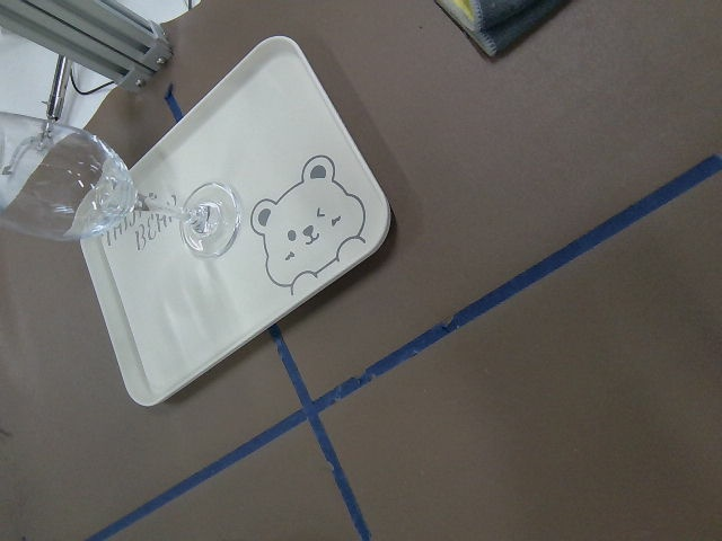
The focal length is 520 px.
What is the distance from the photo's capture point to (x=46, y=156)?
328 mm

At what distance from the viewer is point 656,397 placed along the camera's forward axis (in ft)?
0.99

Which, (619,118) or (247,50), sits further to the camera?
(247,50)

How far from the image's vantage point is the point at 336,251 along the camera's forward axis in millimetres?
411

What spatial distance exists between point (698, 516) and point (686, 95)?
0.24m

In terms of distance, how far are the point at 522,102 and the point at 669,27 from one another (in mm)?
94

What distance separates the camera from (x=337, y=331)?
15.95 inches

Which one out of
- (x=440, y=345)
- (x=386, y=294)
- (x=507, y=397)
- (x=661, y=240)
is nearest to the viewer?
(x=661, y=240)

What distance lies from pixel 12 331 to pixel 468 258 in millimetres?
547

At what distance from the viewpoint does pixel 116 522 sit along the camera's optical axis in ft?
1.63

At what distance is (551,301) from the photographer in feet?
1.10

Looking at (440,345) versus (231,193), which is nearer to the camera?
(440,345)

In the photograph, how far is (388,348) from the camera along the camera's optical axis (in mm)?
384

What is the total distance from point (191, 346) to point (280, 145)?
0.647 feet

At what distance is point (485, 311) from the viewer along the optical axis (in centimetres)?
35.4

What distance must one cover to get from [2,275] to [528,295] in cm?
61.7

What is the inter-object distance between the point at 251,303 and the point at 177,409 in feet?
0.41

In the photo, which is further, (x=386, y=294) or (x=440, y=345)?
(x=386, y=294)

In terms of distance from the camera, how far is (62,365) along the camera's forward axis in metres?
0.56

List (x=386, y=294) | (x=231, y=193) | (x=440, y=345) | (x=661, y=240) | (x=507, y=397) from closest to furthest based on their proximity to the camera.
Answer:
(x=661, y=240) < (x=507, y=397) < (x=440, y=345) < (x=386, y=294) < (x=231, y=193)

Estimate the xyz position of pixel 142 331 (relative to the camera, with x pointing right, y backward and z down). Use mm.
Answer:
(-212, -504, 61)

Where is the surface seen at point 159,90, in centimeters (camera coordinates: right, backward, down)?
(-20.5, -52.7, -18.0)

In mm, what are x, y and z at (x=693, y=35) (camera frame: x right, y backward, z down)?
(200, -313, -141)
